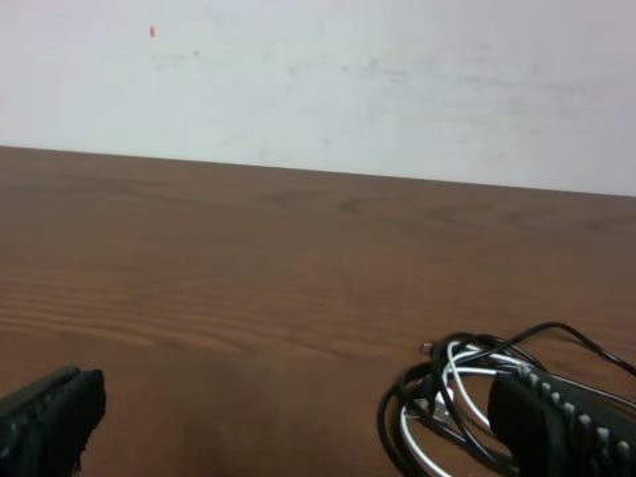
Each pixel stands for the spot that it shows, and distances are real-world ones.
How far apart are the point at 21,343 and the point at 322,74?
414 mm

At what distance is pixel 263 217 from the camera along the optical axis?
0.472 metres

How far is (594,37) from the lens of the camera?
506mm

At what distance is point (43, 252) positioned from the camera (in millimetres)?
382

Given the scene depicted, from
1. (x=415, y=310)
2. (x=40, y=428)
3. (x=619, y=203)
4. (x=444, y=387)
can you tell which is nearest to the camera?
(x=40, y=428)

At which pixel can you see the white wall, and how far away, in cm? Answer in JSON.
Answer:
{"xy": [403, 80], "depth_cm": 52.5}

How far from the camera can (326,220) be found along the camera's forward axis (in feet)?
1.582

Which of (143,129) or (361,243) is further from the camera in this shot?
(143,129)

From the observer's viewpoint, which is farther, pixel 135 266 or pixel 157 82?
pixel 157 82

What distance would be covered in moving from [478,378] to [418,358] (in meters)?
0.043

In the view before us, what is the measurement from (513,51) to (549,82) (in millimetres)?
64

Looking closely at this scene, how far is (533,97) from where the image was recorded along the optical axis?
54.0 centimetres

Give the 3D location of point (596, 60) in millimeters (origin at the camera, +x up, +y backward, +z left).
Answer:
(211, -518, -329)

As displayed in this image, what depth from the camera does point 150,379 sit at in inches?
11.03

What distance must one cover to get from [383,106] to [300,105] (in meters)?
0.104

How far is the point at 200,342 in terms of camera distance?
312 millimetres

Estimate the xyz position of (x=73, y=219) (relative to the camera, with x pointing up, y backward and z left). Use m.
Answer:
(0.020, -0.434, 0.254)

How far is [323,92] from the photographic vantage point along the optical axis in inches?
20.86
